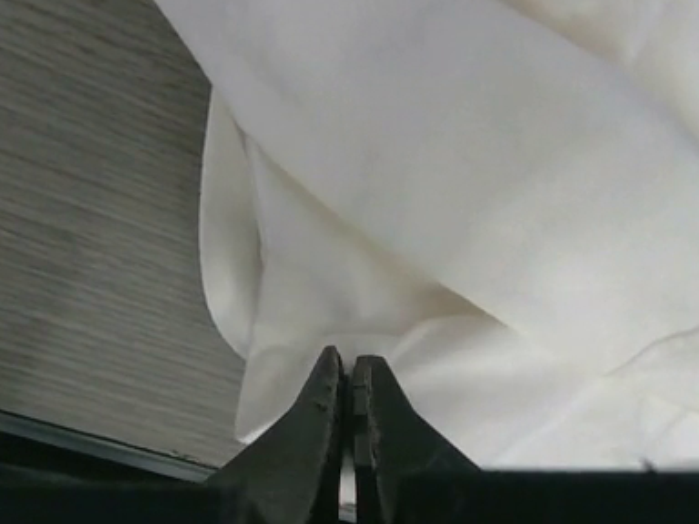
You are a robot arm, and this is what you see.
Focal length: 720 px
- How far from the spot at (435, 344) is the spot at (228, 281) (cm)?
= 5.4
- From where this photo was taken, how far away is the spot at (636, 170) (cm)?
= 15.1
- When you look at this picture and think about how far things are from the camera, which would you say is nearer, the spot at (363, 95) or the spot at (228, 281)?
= spot at (363, 95)
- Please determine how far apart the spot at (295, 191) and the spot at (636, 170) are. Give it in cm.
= 7.4
